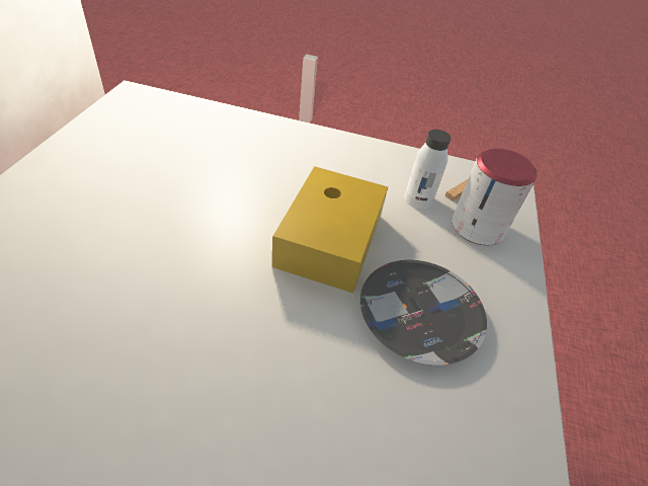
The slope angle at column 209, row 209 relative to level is 0 deg.
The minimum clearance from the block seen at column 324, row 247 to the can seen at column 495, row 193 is 10.0 centimeters.
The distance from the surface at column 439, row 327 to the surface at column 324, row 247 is 15.7 centimeters.
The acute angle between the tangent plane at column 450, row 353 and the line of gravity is 64 deg.
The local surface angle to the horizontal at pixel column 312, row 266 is 90 deg.
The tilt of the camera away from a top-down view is 45 deg.
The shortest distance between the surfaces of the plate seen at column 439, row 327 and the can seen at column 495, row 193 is 7.5 centimeters.
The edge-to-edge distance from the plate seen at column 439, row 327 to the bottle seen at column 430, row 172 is 11.3 centimeters.
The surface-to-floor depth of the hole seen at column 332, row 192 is 0.9 centimeters.
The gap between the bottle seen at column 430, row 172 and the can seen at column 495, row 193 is 3.4 centimeters.
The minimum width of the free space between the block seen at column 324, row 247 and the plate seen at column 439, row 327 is 0.8 centimeters.
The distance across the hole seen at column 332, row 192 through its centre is 2.2 centimeters.
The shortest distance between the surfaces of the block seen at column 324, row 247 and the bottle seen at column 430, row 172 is 5.3 centimeters.
